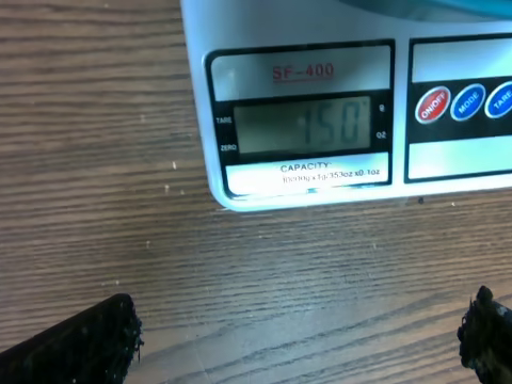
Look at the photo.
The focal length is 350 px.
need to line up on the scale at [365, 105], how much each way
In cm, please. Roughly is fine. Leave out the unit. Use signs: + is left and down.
(-2, -4)
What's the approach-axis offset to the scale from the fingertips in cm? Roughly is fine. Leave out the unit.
6
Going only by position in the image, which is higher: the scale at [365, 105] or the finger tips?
the scale at [365, 105]
